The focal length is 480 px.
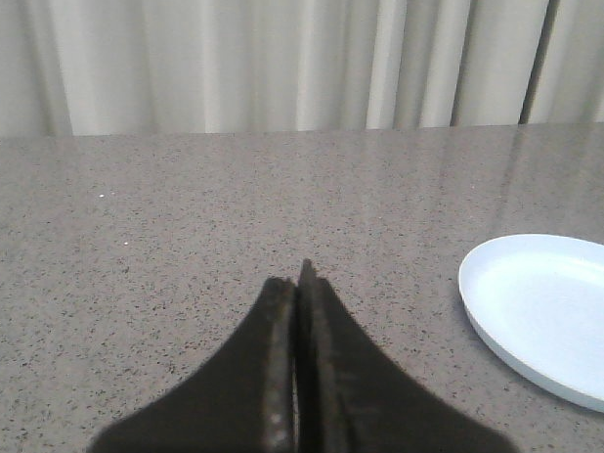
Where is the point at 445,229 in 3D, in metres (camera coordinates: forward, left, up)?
(0.471, -0.140, -0.003)

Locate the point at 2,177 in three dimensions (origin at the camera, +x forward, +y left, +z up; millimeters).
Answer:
(545, 340, 56)

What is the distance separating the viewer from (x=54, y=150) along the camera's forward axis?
0.616 meters

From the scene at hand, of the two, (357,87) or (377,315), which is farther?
(357,87)

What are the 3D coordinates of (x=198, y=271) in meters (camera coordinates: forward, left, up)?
(0.406, 0.087, -0.038)

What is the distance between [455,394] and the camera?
0.306 metres

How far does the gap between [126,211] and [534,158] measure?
50.6cm

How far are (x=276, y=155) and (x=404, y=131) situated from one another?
0.208m

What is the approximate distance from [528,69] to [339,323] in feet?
2.438

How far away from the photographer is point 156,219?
1.562ft

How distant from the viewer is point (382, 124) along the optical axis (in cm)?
71.2

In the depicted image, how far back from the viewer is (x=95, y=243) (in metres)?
0.439

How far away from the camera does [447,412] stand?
6.5cm

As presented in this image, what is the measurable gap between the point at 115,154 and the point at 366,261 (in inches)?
14.63

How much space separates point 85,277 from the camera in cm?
39.6

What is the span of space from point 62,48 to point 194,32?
0.167 meters

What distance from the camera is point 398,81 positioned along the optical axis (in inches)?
27.19

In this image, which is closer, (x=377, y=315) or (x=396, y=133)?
(x=377, y=315)

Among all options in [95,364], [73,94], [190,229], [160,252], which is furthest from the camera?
[73,94]

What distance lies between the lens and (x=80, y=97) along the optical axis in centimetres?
63.4

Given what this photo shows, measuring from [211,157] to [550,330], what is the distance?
1.388ft

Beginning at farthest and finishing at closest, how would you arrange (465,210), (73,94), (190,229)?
(73,94), (465,210), (190,229)

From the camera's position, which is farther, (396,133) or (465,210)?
(396,133)
